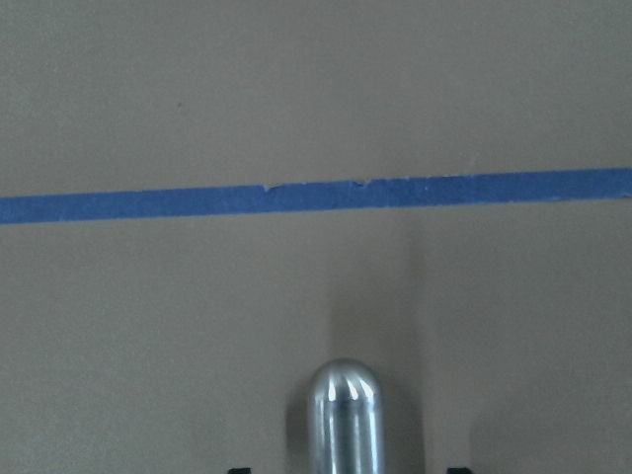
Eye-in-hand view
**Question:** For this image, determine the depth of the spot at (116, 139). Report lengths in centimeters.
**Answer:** 16.3 centimetres

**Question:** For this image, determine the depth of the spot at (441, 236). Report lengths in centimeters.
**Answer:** 15.4 centimetres

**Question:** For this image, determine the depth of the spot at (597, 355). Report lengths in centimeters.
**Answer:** 15.1 centimetres

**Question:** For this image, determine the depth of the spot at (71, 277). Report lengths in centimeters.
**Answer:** 16.7 centimetres

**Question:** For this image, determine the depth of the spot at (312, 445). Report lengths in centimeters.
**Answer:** 15.6 centimetres

